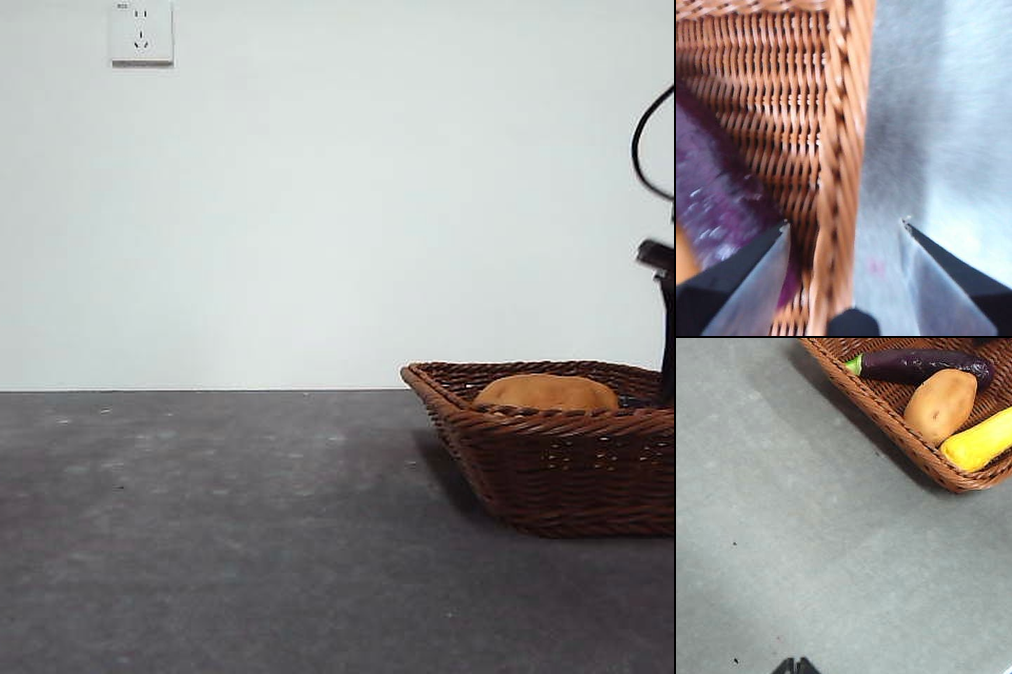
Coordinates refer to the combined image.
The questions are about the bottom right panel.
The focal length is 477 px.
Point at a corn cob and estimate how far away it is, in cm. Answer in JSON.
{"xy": [991, 434], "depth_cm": 47.0}
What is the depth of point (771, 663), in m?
0.422
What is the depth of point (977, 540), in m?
0.475
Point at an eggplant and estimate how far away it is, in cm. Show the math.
Location: (920, 363)
Edges: (847, 361), (993, 372)
Size in the image = √((993 - 847)² + (372 - 361)²) = 146 px
True size ≈ 16.1 cm
Depth = focal length · true size / size in the image = 477 · 16.1 / 146 = 52.6 cm
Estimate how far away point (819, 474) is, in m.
0.512
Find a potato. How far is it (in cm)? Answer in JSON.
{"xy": [940, 405], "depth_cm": 48.0}
